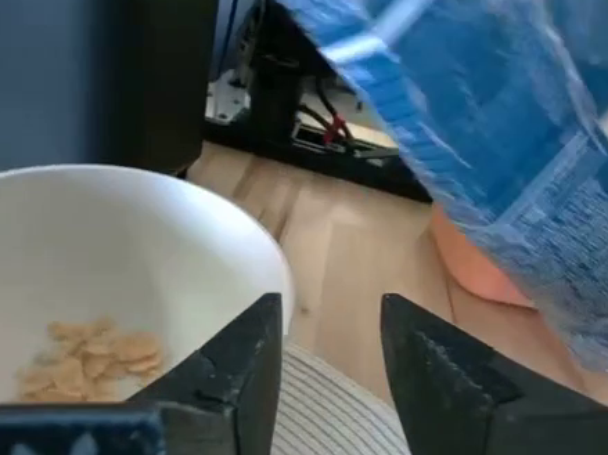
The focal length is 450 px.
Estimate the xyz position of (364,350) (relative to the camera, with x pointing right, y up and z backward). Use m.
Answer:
(0.035, -0.071, -0.259)

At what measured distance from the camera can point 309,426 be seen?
20.5 centimetres

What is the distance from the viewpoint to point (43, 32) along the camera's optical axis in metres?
0.227

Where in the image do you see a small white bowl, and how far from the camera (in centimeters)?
[53,280], 17.4 centimeters

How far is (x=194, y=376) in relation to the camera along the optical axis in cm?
6.4

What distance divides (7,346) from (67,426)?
161 millimetres

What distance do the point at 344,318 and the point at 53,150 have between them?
0.201m

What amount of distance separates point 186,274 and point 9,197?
71mm

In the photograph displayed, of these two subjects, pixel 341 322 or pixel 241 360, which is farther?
pixel 341 322

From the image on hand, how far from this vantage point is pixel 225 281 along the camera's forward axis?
0.589 feet

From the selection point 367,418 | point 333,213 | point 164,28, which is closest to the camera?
point 367,418

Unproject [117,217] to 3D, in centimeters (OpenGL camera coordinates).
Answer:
(-7.6, 0.4, -18.0)

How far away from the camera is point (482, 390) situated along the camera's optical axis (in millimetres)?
62

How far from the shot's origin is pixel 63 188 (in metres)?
0.166

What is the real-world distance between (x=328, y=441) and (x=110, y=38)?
0.228m

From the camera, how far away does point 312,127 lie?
1.550 ft

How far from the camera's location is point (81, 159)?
0.262 meters

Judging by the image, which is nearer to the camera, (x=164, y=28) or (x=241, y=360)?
(x=241, y=360)
